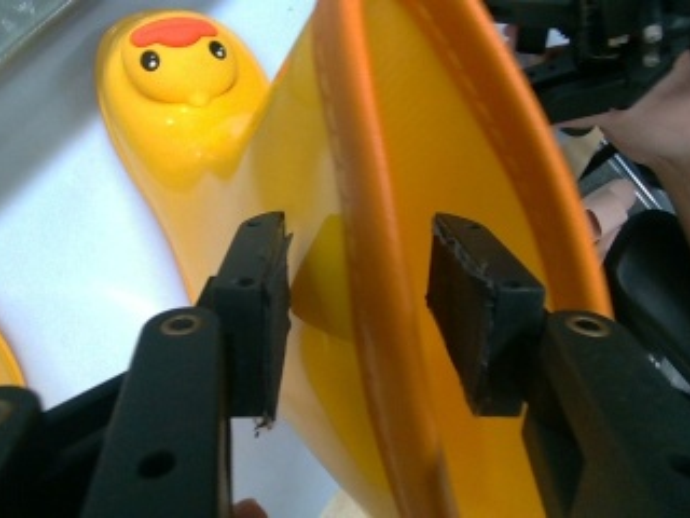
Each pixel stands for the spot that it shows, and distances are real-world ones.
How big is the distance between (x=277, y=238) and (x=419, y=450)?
0.157 feet

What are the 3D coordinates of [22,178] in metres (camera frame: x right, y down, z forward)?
(-0.153, -0.039, 0.215)

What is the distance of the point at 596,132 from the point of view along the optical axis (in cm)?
37.3

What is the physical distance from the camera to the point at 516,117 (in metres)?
0.104

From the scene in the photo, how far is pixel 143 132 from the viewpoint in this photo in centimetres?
20.2

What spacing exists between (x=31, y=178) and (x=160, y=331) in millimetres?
196

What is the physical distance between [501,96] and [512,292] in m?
0.051

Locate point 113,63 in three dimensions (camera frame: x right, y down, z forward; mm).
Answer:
(-102, -86, 200)

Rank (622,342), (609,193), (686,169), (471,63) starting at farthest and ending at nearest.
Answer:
(609,193), (686,169), (471,63), (622,342)

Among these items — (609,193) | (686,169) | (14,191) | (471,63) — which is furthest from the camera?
(609,193)

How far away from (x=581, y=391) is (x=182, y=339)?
56 mm

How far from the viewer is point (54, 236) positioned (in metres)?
0.218

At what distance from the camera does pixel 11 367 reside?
0.645 feet

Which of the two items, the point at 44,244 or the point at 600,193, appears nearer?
the point at 44,244

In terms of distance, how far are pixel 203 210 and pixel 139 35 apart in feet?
0.259

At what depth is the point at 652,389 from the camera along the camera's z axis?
0.062 m

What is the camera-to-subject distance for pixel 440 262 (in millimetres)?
101

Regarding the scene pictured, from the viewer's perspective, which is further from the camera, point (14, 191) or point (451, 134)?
point (14, 191)

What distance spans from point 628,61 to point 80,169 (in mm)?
274

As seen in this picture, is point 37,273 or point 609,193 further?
point 609,193

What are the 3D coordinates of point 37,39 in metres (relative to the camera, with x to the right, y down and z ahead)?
(-0.149, -0.106, 0.219)

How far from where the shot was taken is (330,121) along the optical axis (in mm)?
87

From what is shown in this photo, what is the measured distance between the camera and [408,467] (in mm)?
75
